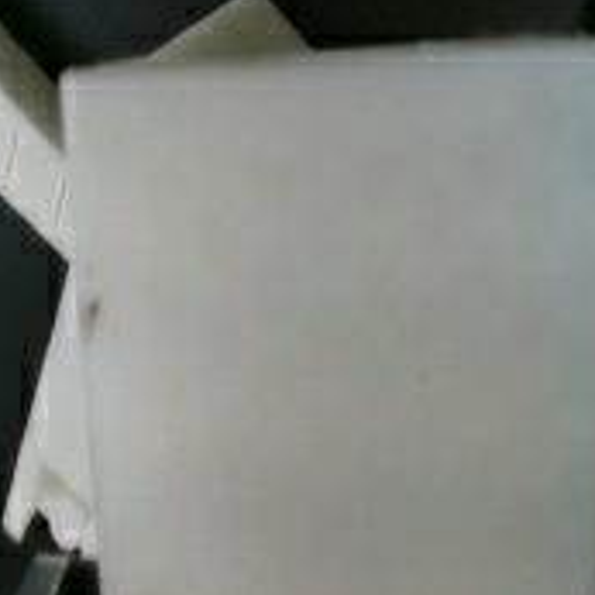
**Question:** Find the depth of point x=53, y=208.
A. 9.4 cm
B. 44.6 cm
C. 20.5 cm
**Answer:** C

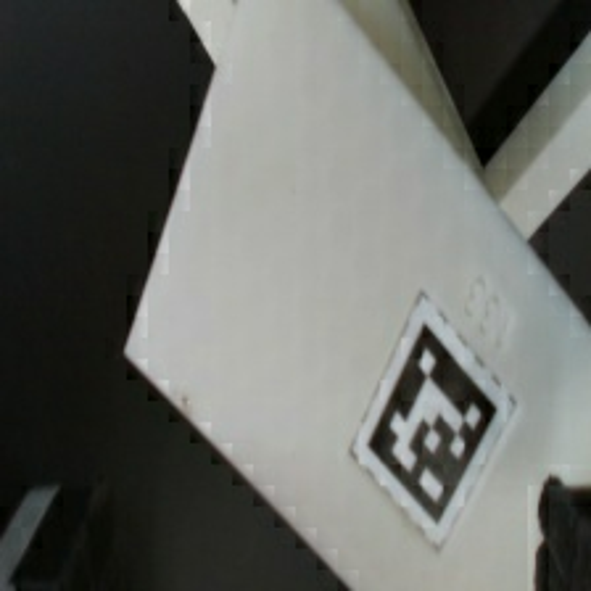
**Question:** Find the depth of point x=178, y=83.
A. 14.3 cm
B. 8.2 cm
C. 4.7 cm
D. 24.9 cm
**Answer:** D

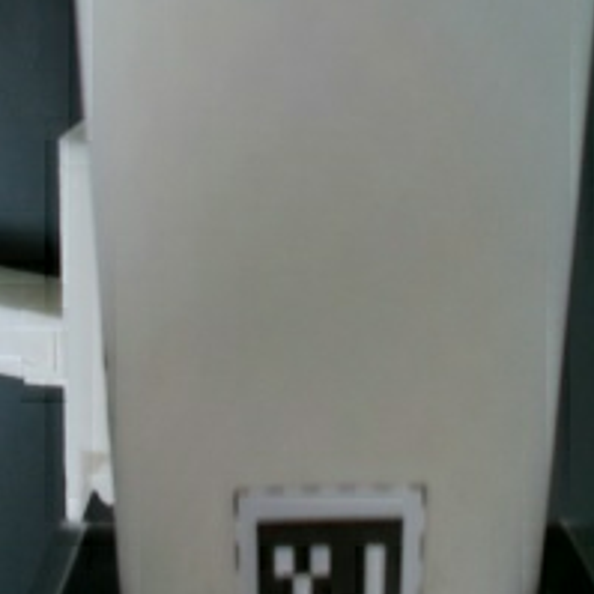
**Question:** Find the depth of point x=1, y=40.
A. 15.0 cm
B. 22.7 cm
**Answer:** B

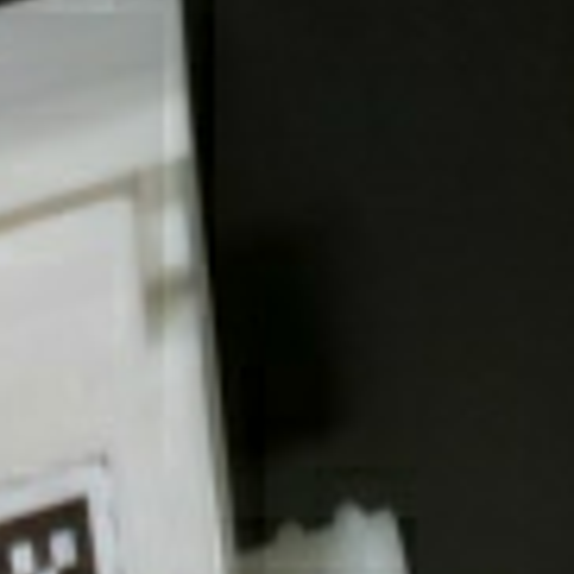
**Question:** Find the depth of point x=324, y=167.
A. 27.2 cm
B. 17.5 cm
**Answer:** B

